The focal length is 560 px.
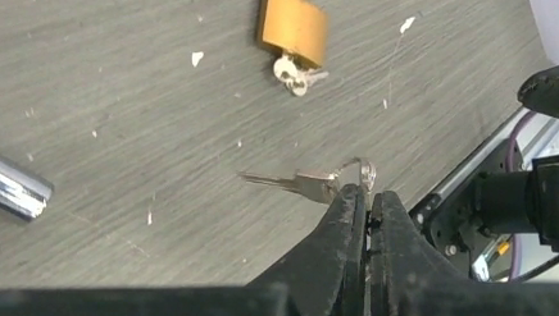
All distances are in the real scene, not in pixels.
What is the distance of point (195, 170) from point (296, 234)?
91 millimetres

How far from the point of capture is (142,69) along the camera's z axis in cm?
34.7

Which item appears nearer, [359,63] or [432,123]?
[359,63]

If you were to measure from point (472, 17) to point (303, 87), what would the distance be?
0.29 meters

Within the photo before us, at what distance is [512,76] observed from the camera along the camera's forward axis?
63.8 cm

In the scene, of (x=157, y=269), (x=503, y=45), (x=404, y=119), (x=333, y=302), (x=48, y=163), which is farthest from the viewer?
(x=503, y=45)

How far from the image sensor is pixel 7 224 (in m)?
0.30

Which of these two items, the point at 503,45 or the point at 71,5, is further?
the point at 503,45

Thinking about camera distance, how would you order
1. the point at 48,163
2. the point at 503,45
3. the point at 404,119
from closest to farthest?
the point at 48,163 → the point at 404,119 → the point at 503,45

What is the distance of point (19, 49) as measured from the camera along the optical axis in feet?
1.01

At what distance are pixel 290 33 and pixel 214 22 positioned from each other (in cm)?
5.4

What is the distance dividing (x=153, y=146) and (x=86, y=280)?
8.3 centimetres

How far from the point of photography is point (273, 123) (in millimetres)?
405

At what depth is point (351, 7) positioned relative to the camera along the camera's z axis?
468 mm

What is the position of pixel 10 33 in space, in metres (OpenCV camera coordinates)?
(-0.135, -0.064, 0.306)

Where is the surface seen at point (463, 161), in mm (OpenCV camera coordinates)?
(191, 4, 553)

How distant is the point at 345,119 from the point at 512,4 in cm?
35.8

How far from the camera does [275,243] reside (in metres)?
0.40

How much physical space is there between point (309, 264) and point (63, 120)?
0.851ft

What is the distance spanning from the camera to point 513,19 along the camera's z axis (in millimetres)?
657

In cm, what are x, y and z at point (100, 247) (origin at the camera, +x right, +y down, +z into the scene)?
(-9.5, 4.8, 32.4)

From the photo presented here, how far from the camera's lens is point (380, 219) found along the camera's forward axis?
111mm
